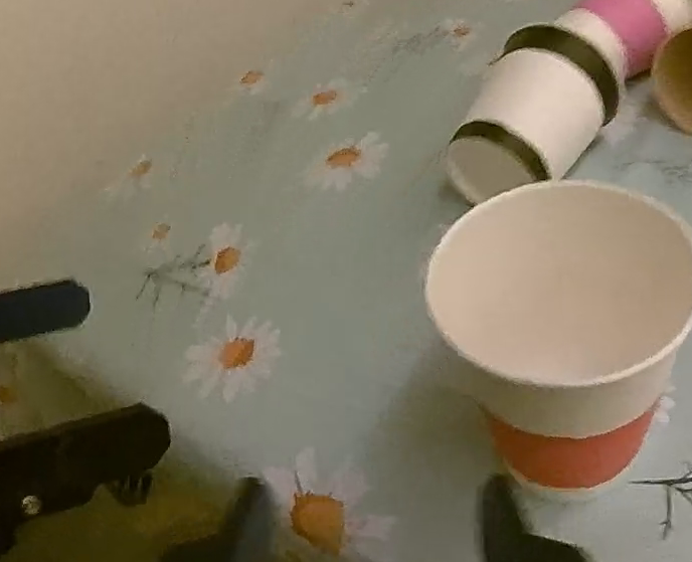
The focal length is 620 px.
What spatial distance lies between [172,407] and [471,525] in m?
0.154

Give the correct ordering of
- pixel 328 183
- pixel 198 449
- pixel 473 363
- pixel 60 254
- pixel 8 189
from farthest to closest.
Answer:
pixel 8 189 → pixel 60 254 → pixel 328 183 → pixel 198 449 → pixel 473 363

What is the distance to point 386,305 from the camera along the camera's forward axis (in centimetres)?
29.0

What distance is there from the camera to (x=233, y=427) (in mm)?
266

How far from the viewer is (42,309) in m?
0.202

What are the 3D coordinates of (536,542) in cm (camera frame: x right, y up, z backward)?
(3.2, -4.3, -9.2)

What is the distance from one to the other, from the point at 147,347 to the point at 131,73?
58.9cm

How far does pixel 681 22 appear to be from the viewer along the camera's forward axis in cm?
33.5

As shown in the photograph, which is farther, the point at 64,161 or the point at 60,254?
the point at 64,161

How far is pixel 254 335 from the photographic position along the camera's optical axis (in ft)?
0.995

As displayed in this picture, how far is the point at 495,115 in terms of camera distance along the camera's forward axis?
0.925 feet

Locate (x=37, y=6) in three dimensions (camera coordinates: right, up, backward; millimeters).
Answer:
(-381, 348, -645)

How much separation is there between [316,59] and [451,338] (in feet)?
1.415

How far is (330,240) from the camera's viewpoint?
1.106 ft

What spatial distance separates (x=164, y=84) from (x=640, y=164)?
0.698 meters

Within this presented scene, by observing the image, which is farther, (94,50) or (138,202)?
(94,50)

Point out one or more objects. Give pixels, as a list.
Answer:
- orange-banded cup (566,348)

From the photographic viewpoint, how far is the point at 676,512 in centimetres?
18.0
